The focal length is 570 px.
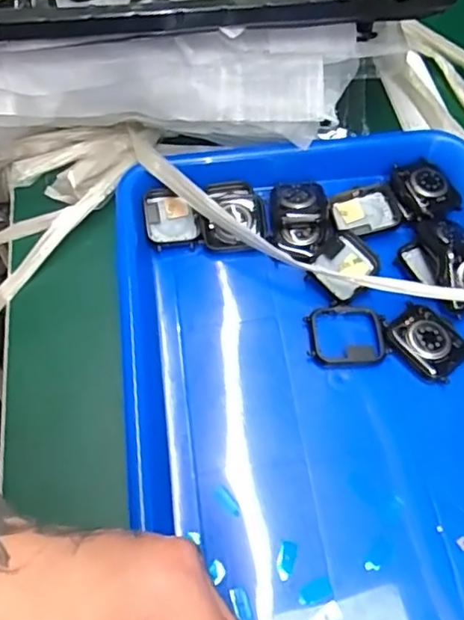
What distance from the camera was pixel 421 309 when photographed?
35.6cm

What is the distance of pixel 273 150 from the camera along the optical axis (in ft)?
1.298

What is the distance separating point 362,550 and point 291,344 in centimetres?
11.6

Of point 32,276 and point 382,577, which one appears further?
point 32,276

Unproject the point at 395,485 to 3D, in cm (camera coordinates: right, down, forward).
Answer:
(8.7, 9.2, 31.8)

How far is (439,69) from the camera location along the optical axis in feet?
1.519

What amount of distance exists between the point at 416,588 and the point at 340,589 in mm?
37

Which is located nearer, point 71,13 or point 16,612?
point 16,612

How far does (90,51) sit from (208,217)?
12.5 centimetres

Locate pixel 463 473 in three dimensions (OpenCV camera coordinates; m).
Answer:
(0.123, 0.086, 0.319)

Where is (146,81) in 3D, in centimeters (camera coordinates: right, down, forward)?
(-5.4, -14.2, 34.7)

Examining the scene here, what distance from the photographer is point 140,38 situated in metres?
0.331

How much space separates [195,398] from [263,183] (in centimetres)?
16.2

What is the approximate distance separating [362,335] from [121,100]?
0.213 metres

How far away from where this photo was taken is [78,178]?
14.86 inches

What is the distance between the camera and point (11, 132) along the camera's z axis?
1.332 ft

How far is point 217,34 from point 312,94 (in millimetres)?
71

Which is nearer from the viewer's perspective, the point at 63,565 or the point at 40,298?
the point at 63,565

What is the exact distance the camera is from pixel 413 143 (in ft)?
1.313

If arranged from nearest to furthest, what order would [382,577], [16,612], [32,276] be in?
[16,612] < [382,577] < [32,276]

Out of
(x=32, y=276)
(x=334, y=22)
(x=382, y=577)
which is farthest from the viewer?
(x=32, y=276)

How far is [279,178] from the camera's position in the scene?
40.4 cm

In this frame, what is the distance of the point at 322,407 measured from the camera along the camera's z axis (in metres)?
0.336
